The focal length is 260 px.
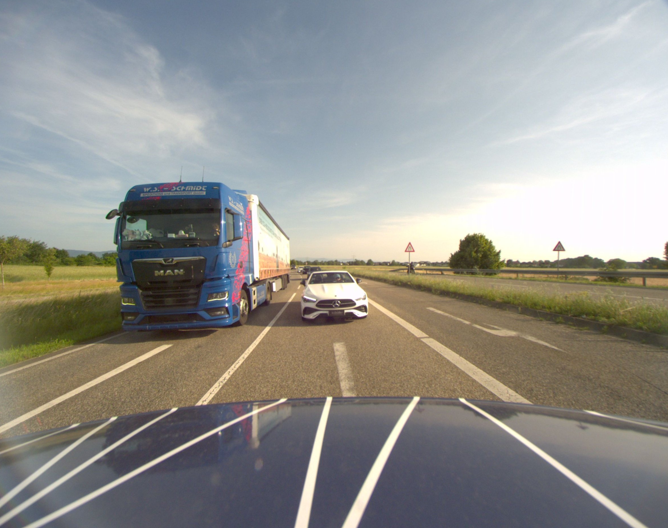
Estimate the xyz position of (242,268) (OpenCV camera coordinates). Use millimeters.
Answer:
(-2526, 117, 7017)

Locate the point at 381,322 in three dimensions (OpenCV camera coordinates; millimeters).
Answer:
(1366, 1683, 7417)

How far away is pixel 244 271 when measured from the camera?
7312 mm

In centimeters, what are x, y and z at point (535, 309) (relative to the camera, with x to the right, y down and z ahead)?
(575, 132, 746)

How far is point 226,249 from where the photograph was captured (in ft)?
19.0

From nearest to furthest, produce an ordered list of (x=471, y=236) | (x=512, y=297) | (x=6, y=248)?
(x=512, y=297)
(x=6, y=248)
(x=471, y=236)

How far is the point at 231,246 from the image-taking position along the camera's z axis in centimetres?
586

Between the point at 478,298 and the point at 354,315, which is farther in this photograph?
the point at 478,298

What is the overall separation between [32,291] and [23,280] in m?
21.2

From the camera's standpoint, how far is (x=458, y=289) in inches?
469

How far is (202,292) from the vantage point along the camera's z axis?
20.0 feet

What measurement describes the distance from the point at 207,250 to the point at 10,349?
5431 mm

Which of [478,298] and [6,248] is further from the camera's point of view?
[6,248]

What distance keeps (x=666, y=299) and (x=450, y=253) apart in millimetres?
26121

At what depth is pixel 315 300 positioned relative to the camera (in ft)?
22.1

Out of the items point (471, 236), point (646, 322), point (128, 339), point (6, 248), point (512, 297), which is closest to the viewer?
point (646, 322)

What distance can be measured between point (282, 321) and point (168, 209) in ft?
13.9

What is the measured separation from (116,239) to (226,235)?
2.27 m

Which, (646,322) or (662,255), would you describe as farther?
(662,255)

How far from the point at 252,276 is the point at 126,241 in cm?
354

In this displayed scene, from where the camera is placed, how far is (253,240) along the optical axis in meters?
8.47

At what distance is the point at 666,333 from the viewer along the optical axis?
15.1ft

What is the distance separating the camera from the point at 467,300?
10179 millimetres
